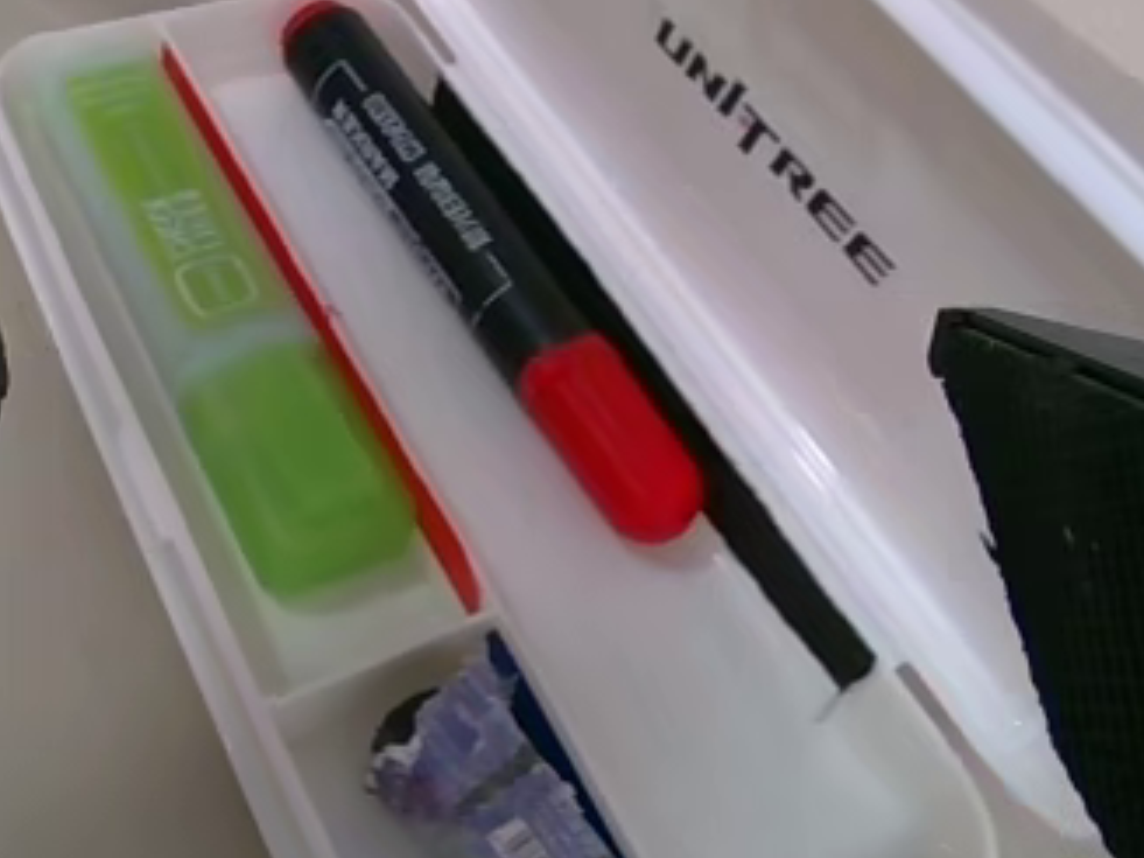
Dragging the lime-green marker at (313,499) to the right in the image: away from the centre or toward the centre? -> toward the centre
Is the red marker at (572,376) the wrong answer to 'which is more to the left in this image, the red marker at (572,376) or the lime-green marker at (313,499)?' -> yes
